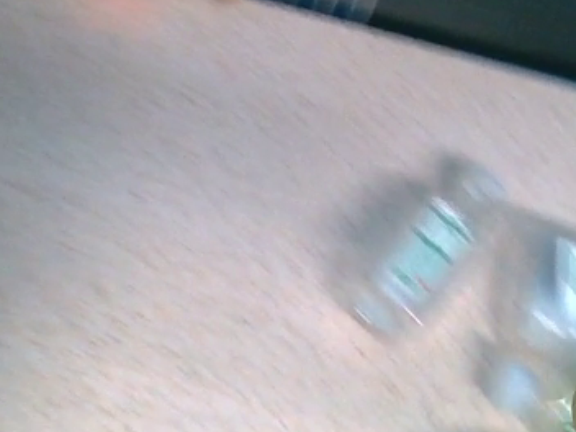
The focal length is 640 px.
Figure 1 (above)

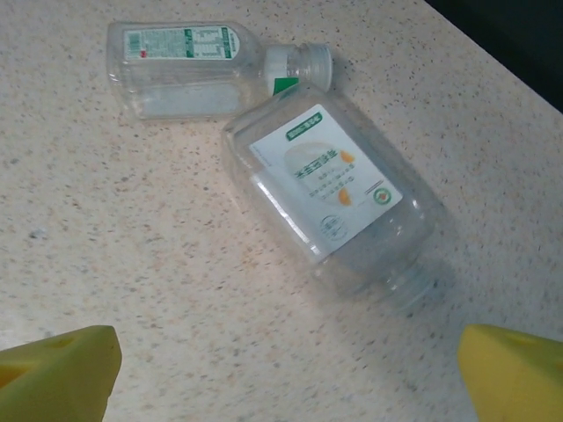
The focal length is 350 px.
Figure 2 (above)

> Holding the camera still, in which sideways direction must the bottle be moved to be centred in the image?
right
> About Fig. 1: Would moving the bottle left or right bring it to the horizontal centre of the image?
left
